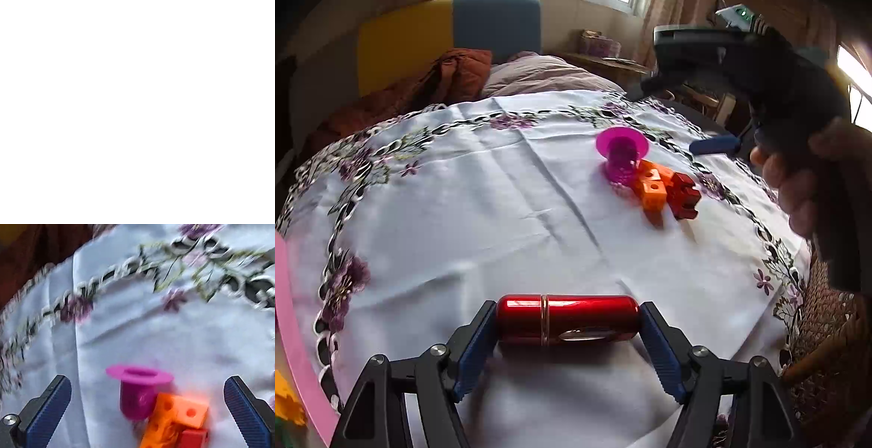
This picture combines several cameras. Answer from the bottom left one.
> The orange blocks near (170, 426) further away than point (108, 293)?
nope
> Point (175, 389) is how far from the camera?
0.175 meters
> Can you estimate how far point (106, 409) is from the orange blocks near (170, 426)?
0.077 meters
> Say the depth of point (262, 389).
0.138 meters
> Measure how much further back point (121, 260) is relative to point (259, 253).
0.098 meters
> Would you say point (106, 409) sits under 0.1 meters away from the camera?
nope
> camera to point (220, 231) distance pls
0.219 meters
